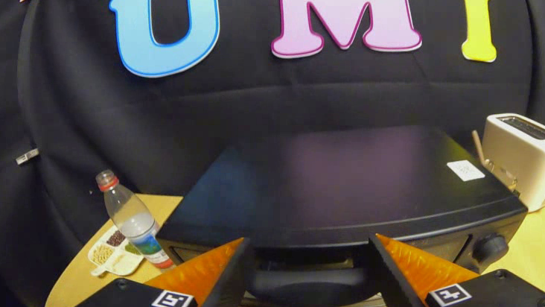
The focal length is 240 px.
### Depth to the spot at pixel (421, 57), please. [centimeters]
About 47.0 centimeters.

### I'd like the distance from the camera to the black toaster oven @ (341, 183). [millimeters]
It's 202 millimeters away.

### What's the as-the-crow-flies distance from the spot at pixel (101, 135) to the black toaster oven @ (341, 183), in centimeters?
About 71.7 centimeters apart.

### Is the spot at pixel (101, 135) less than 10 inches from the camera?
No.

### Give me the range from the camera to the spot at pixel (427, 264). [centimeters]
About 8.6 centimeters.

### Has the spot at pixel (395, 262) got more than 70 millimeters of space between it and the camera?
Yes.

